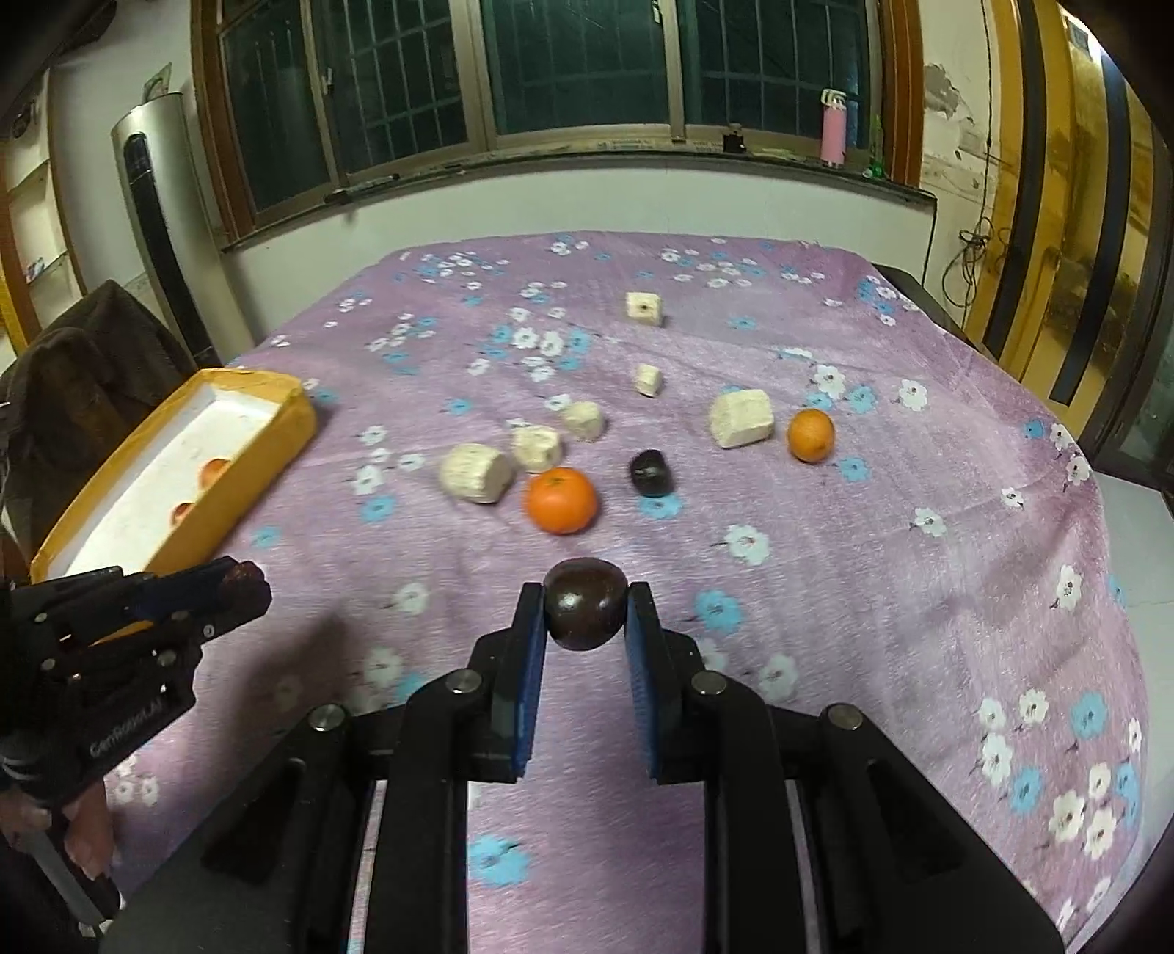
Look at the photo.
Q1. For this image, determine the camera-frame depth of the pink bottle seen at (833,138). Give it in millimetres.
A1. 758 mm

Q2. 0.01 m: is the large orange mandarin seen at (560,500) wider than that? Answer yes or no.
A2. yes

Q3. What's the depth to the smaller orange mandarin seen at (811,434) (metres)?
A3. 0.227 m

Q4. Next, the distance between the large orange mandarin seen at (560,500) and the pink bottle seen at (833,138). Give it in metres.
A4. 1.228 m

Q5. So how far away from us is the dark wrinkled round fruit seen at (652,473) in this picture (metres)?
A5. 0.226 m

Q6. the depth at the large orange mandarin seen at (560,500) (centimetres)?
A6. 20.9 cm

